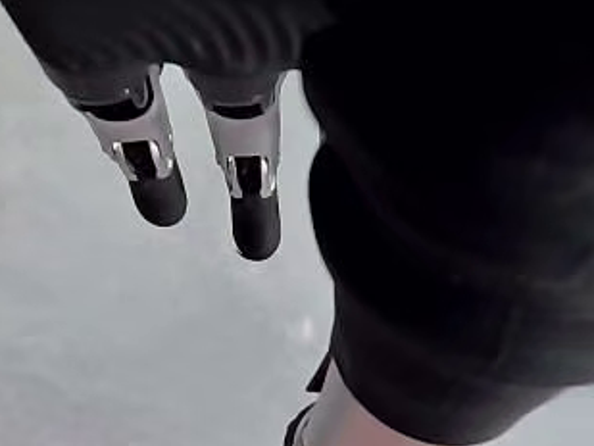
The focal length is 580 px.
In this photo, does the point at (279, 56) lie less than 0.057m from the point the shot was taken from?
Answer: no
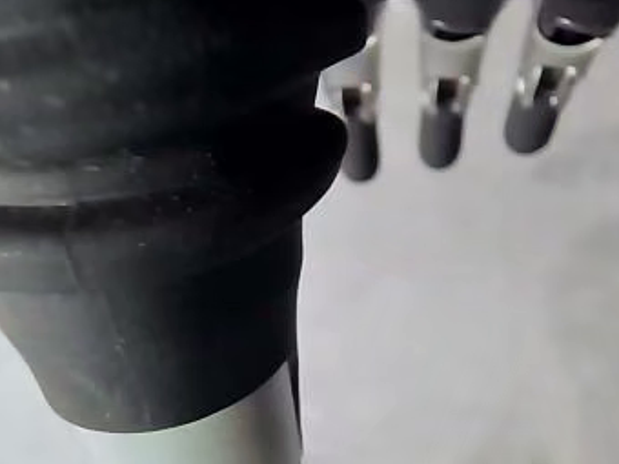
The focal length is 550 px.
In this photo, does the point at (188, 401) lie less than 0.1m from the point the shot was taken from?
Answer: yes
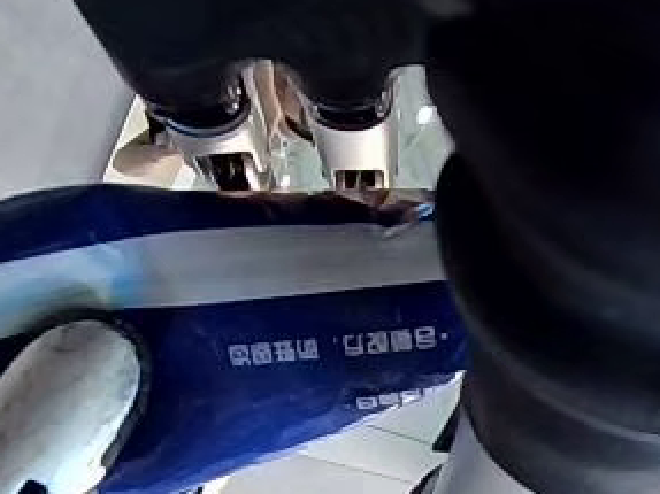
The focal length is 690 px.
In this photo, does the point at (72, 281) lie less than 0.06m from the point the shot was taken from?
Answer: no
